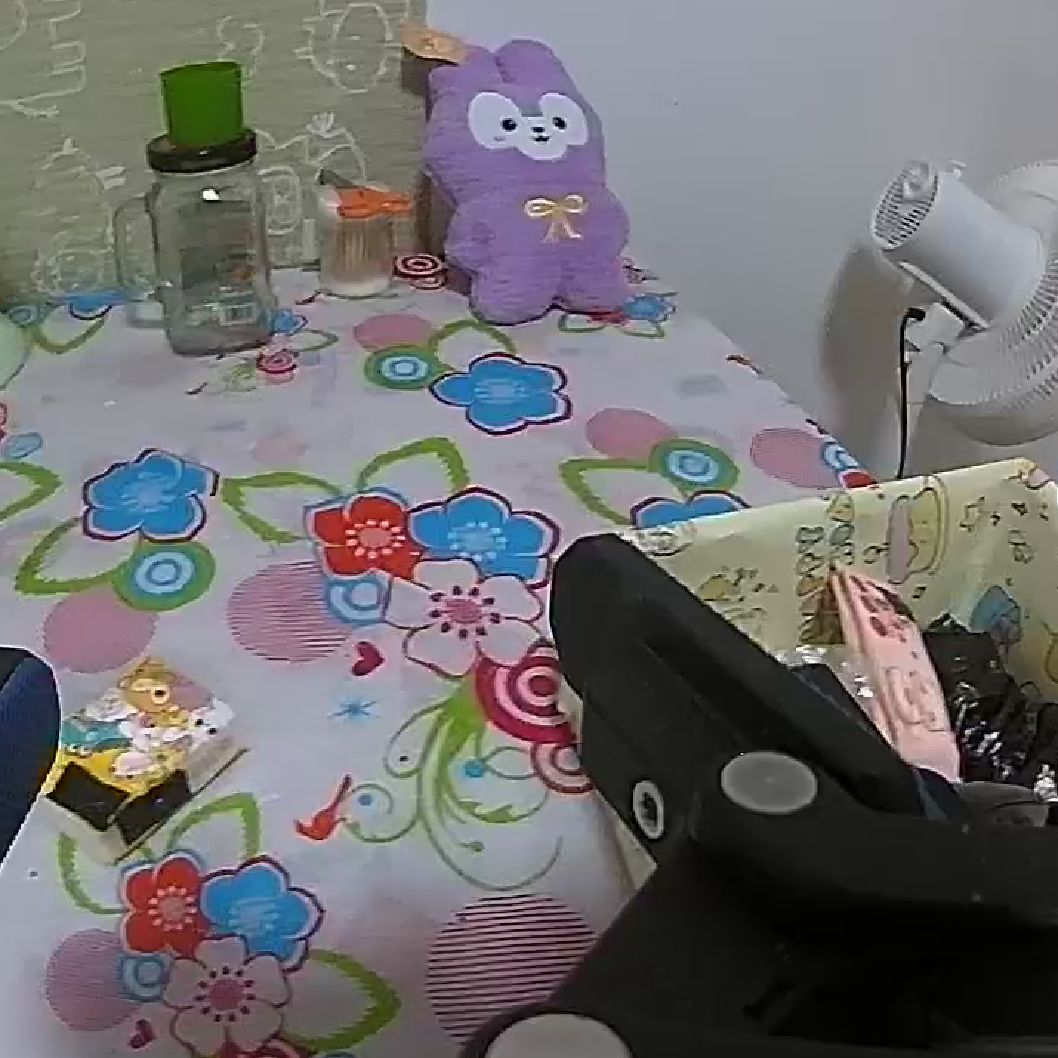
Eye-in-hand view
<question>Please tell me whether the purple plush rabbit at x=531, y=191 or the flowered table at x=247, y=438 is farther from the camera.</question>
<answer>The purple plush rabbit</answer>
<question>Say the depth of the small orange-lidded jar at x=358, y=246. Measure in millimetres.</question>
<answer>Approximately 647 mm</answer>
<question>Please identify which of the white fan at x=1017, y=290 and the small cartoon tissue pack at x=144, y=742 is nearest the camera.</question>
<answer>The small cartoon tissue pack</answer>
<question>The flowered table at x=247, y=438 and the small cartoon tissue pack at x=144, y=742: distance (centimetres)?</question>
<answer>Approximately 23.2 cm</answer>
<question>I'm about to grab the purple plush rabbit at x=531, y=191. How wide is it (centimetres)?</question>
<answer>Approximately 11.6 cm</answer>
